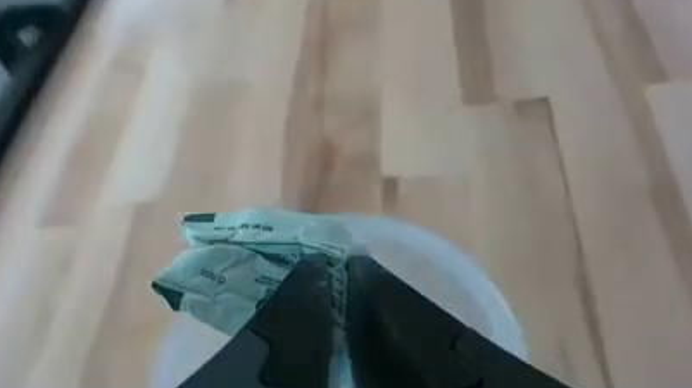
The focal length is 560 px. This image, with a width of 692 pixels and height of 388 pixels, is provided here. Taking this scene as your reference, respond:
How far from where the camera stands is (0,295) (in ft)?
0.996

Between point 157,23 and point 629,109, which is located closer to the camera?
point 629,109

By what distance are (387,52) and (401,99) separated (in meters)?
0.043

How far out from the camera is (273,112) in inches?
13.52

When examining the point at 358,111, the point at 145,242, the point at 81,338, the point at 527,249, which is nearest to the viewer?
the point at 527,249

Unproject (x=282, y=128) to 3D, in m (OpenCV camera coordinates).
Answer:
(-0.039, -0.039, 0.334)

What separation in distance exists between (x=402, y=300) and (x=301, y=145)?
24.3cm

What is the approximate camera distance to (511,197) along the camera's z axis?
27.2 cm

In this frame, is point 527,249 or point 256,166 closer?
point 527,249

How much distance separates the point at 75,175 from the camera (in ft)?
1.150

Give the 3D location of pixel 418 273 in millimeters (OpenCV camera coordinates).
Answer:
(21, 24, 171)

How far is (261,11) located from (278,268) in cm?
34.0

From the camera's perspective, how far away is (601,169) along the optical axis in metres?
0.271

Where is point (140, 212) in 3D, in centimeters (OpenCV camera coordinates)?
(-12.1, 1.1, 31.8)

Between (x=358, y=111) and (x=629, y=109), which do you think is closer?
(x=629, y=109)

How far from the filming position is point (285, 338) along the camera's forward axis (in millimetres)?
71

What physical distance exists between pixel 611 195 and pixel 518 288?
63mm

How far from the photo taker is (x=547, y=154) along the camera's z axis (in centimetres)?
28.2

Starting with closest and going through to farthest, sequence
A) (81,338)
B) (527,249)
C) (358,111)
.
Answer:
(527,249) → (81,338) → (358,111)

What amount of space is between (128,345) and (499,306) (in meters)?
0.192

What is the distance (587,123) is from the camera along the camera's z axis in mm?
288

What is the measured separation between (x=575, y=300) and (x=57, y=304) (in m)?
0.257

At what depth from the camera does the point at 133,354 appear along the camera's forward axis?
26.4 cm
